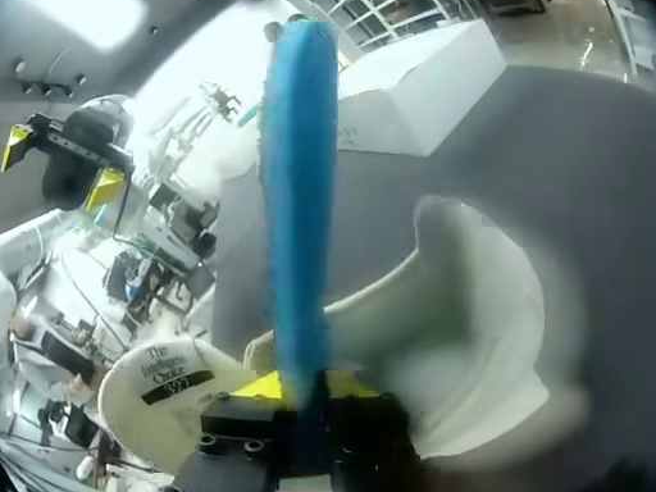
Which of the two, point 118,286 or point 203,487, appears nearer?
point 203,487

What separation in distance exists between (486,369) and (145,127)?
166.1 centimetres

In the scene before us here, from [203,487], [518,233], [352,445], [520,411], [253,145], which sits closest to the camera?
[203,487]

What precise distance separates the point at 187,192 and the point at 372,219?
3.764m

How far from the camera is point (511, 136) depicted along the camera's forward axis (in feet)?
0.760

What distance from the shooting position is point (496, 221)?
0.194 meters

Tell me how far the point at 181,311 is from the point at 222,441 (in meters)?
2.131

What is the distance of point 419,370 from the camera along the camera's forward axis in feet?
0.502

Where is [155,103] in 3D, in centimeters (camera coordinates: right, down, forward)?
(-260.9, -231.7, 316.5)

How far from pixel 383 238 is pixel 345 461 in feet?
0.762

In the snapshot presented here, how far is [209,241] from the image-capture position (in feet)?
7.436

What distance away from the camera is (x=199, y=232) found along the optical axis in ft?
10.245

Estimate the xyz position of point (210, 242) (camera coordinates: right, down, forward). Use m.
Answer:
(-1.050, -0.041, 2.274)

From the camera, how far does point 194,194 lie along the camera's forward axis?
11.424 ft

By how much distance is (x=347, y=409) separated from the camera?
7.6 cm

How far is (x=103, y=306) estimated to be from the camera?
13.134ft

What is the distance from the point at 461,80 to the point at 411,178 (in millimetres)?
175

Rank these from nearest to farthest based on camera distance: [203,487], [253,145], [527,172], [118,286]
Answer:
[203,487]
[527,172]
[253,145]
[118,286]

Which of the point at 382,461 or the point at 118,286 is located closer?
the point at 382,461

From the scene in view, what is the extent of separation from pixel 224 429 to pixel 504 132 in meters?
0.350

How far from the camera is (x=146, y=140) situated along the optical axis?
1.138 meters

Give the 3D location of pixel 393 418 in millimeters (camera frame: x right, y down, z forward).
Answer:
(23, 55, 74)

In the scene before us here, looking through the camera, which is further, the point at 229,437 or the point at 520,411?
the point at 520,411
